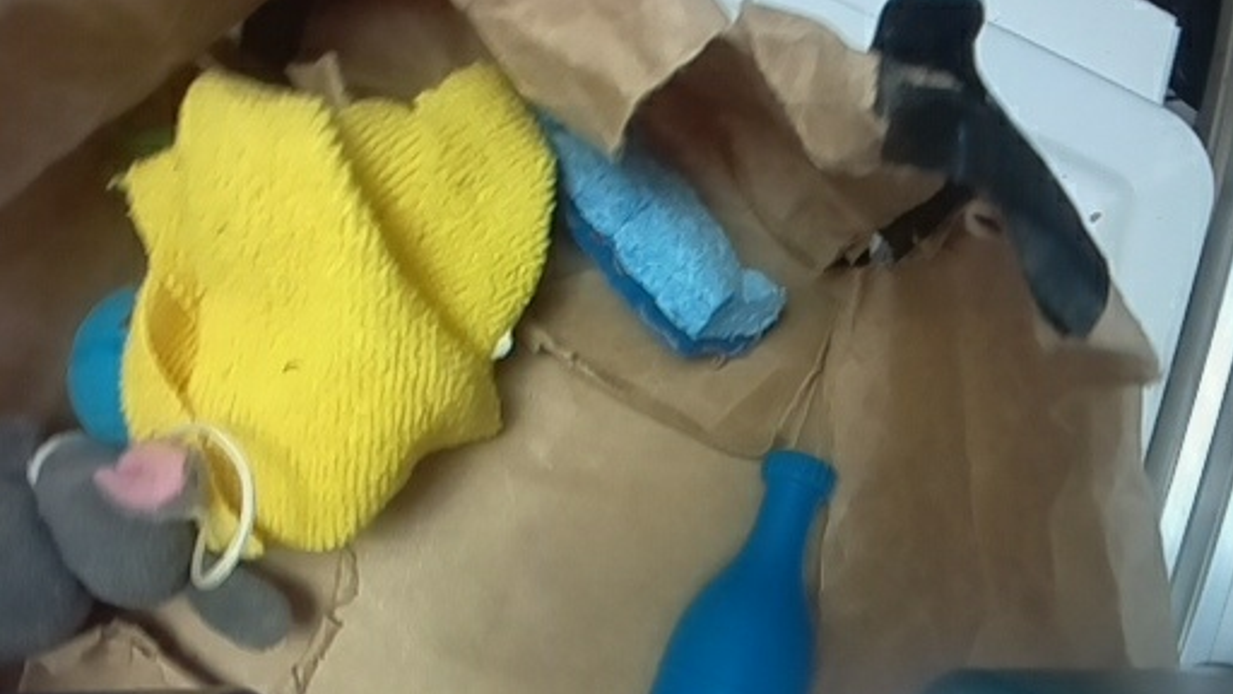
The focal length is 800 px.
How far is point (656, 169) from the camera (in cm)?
17.8
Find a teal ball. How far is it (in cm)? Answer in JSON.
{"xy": [102, 357], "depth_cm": 15.5}
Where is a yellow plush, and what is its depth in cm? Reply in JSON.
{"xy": [326, 285], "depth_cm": 14.0}
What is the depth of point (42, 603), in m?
0.155
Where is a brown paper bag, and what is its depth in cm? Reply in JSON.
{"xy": [567, 574], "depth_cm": 19.1}
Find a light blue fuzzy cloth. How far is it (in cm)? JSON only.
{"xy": [663, 249], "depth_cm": 16.9}
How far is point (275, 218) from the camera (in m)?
0.136
